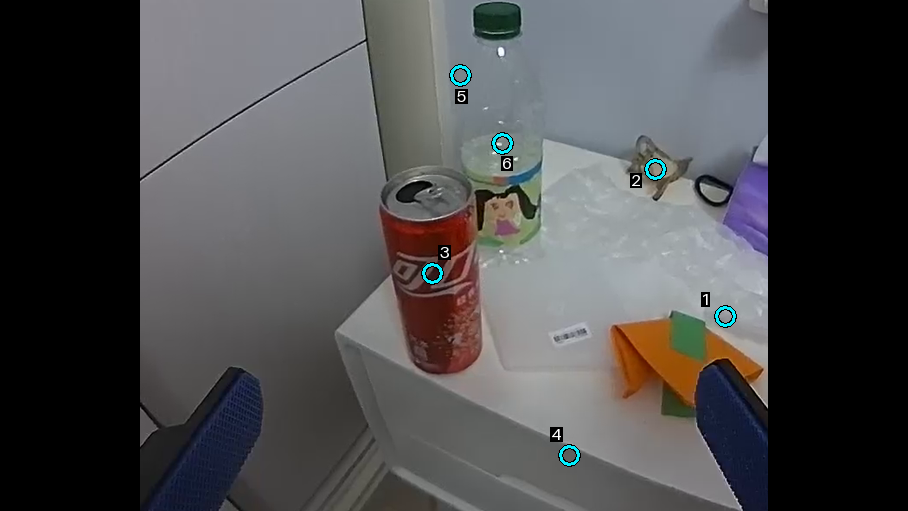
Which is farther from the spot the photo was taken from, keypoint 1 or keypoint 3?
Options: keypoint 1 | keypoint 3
keypoint 1
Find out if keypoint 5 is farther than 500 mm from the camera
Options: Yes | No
Yes
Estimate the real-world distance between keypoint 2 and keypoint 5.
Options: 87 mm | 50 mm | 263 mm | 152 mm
263 mm
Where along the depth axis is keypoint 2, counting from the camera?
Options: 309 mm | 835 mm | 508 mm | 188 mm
508 mm
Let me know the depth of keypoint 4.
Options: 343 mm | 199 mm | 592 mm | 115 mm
343 mm
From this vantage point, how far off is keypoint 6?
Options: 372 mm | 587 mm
372 mm
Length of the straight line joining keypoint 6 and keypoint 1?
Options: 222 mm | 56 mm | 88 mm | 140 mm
222 mm
